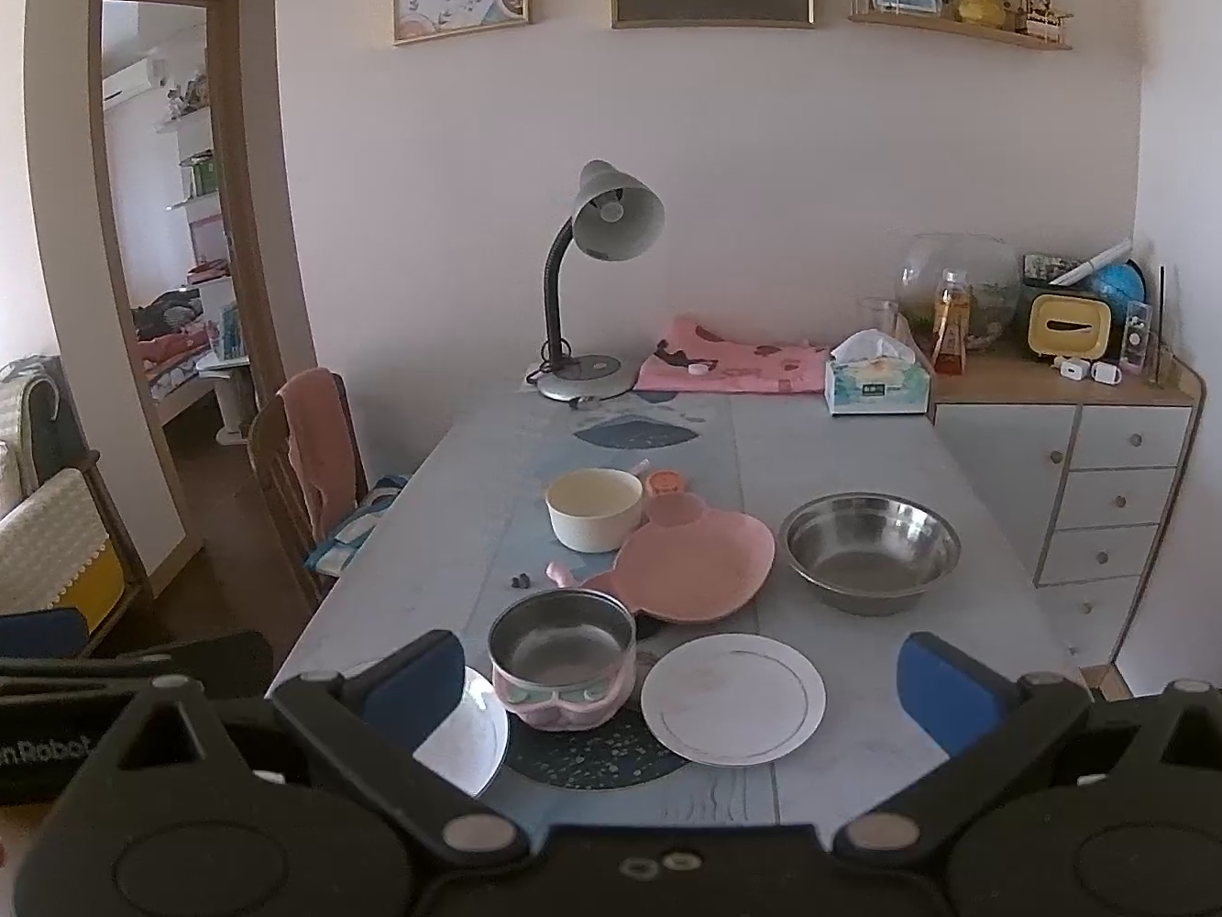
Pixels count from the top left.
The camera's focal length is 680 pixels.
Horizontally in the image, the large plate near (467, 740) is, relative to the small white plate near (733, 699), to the left.
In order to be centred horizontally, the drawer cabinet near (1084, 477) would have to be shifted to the left.
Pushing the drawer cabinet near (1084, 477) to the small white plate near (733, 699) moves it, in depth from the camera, closer
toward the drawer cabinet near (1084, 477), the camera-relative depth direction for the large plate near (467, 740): farther
